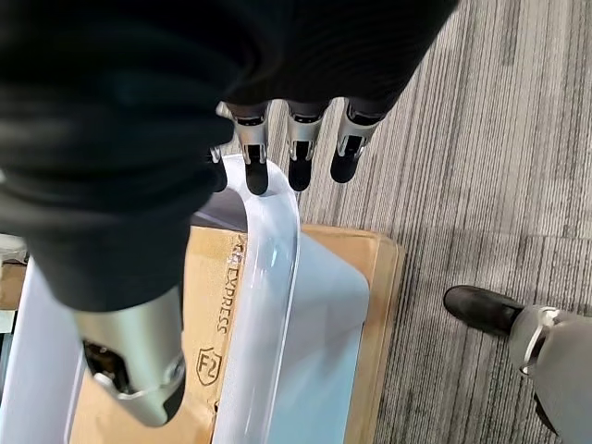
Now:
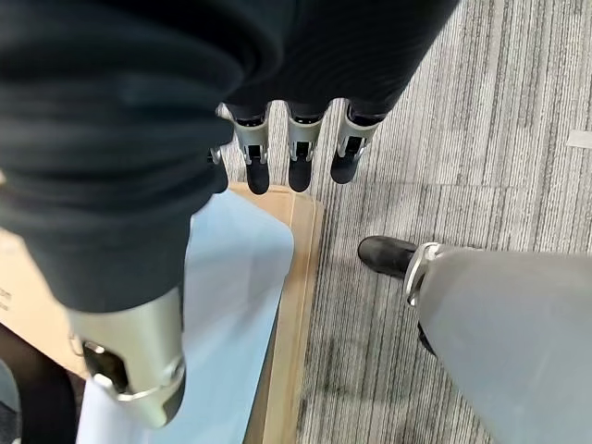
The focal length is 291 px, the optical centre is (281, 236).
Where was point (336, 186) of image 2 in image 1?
[419, 230]
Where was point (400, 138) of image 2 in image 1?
[493, 185]
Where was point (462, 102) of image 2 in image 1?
[567, 150]
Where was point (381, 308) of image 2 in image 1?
[471, 366]
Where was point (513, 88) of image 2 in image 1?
out of view
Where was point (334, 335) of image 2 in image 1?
[413, 389]
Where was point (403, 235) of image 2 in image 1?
[499, 287]
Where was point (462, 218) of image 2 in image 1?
[572, 274]
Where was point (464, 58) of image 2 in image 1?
[567, 107]
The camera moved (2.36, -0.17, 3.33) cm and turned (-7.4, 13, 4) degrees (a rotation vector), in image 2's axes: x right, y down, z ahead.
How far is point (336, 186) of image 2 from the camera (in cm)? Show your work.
Match in image 1: (419, 230)
Lens distortion: small
Without the rotation = (419, 230) rotated by (7.4, -13, -4) degrees = (344, 187)
Shift in x = 344 - 336 = 8 px, too small to triangulate
Estimated depth ≈ 56.4 cm
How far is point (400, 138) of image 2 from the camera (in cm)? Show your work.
Match in image 1: (493, 185)
Lens distortion: small
Without the rotation = (493, 185) rotated by (7.4, -13, -4) degrees = (405, 143)
Shift in x = 405 - 400 = 5 px, too small to triangulate
Estimated depth ≈ 54.6 cm
